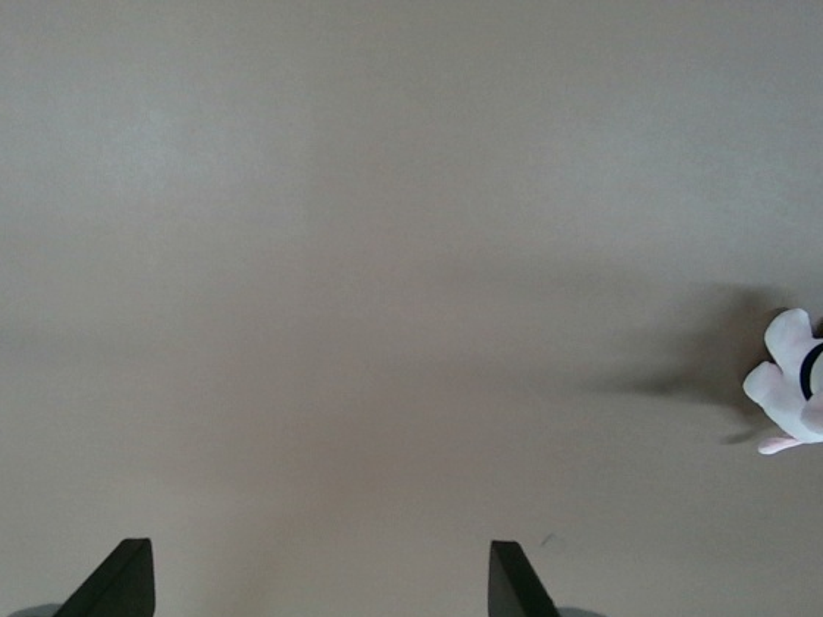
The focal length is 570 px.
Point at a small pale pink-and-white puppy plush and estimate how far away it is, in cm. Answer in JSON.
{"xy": [785, 388], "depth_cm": 52.0}
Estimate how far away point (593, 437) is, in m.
0.579
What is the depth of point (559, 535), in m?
0.611
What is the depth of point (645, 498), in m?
0.597
